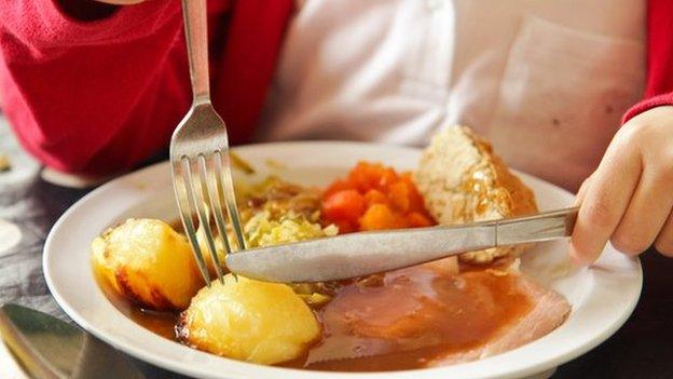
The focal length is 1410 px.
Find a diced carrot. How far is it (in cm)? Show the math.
Pixel: (344, 205)
Endpoints: (323, 208), (366, 203)
Span in pixels = √((366 − 323)² + (208 − 203)²) = 43 px
Actual span ≈ 1.9 cm
Depth = focal length × actual span / span in pixels = 1410 × 1.9 / 43 = 62.3 cm
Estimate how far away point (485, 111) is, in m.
0.707
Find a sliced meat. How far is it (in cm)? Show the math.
Pixel: (434, 319)
Endpoints: (308, 353), (565, 301)
Span in pixels = √((565 − 308)² + (353 − 301)²) = 262 px
Actual span ≈ 10.0 cm
Depth = focal length × actual span / span in pixels = 1410 × 10.0 / 262 = 53.8 cm
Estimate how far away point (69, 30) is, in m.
0.582
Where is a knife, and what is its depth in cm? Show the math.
Pixel: (394, 249)
Endpoints: (229, 269), (572, 224)
Span in pixels = √((572 − 229)² + (269 − 224)²) = 346 px
Actual span ≈ 13.3 cm
Depth = focal length × actual span / span in pixels = 1410 × 13.3 / 346 = 54.2 cm
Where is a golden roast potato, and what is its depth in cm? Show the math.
Pixel: (248, 321)
Endpoints: (180, 315), (319, 326)
Span in pixels = √((319 − 180)² + (326 − 315)²) = 139 px
Actual span ≈ 5.1 cm
Depth = focal length × actual span / span in pixels = 1410 × 5.1 / 139 = 51.7 cm
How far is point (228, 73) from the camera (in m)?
0.732
